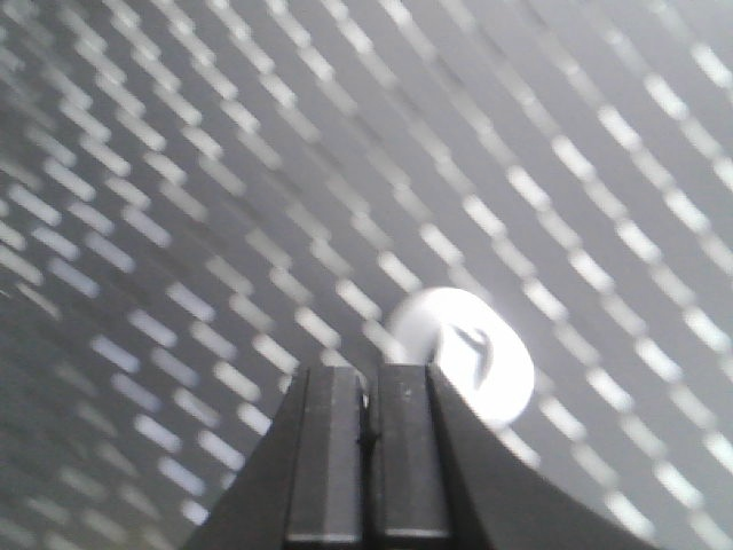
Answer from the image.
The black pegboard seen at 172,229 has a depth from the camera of 8.1 in.
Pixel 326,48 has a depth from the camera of 7.8 in.
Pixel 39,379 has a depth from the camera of 7.9 in.
